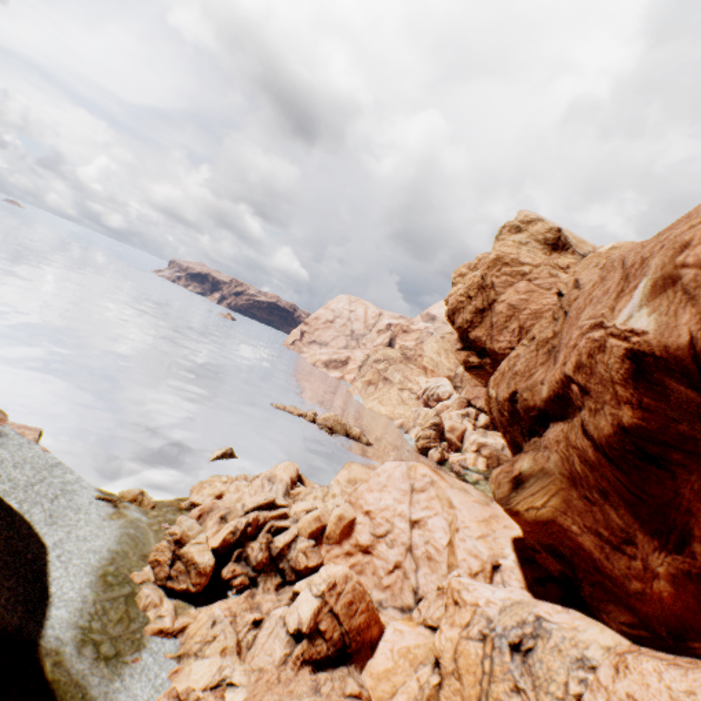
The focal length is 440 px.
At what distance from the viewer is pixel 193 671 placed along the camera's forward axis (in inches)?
740

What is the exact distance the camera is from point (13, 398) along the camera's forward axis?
35.5m

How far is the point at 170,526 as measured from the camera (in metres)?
27.6

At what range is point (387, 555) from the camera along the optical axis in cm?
2494

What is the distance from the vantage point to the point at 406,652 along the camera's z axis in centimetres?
2012

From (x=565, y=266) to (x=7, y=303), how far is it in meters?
76.0

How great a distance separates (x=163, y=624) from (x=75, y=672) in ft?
14.7

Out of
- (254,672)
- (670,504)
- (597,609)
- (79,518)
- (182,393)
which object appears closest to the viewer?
(670,504)

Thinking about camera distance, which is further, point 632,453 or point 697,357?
point 632,453

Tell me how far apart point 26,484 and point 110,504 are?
16.7 feet

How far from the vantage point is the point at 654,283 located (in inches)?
492

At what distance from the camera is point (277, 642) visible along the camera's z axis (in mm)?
19380

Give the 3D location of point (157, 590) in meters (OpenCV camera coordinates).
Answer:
(-9.51, 11.69, 21.70)

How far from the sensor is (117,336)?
229ft

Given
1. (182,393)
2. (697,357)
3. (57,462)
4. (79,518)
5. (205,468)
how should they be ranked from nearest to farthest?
1. (697,357)
2. (79,518)
3. (57,462)
4. (205,468)
5. (182,393)

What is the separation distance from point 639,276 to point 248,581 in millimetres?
23335

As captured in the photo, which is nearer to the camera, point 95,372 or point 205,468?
point 205,468

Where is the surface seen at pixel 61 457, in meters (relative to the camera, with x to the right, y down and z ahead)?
(-20.78, 7.65, 30.70)

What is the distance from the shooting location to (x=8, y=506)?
2148cm

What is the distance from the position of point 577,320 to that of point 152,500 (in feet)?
91.6

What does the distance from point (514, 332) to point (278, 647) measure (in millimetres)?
39710

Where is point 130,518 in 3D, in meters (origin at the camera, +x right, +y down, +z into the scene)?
(-13.63, 10.29, 26.88)

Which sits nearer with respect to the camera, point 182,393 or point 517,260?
point 517,260
